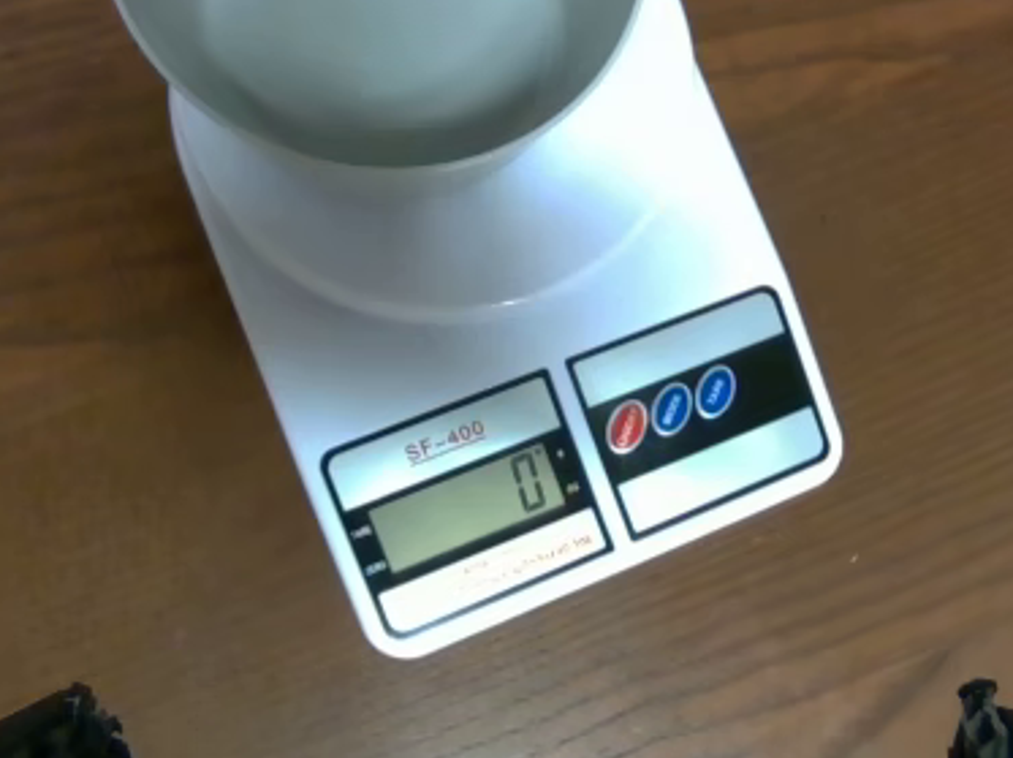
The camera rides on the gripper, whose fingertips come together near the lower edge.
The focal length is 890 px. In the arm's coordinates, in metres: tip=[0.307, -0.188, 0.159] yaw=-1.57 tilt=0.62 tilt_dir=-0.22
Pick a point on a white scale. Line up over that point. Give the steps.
White scale: pixel (549, 425)
Going straight down, the gripper lands at: (453, 646)
Gap right in the image ≈ 0.025 m
Gap up in the image ≈ 0.061 m
Image right, in the arm's axes = (cos(yaw), sin(yaw)) = (cos(-1.57), sin(-1.57)) = (0.001, -1.000)
Image up, in the arm's axes = (-sin(yaw), cos(yaw)) = (1.000, 0.001)
Move = gap right * image right + gap up * image up = 0.025 * (0.001, -1.000) + 0.061 * (1.000, 0.001) = (0.061, -0.025) m
New position = tip + move = (0.307, -0.188) + (0.061, -0.025) = (0.368, -0.213) m
Length of the move = sqrt(0.061^2 + (-0.025)^2) = 0.066 m
Already lined up (within 0.02 m)? 0.066 >= 0.02, so no
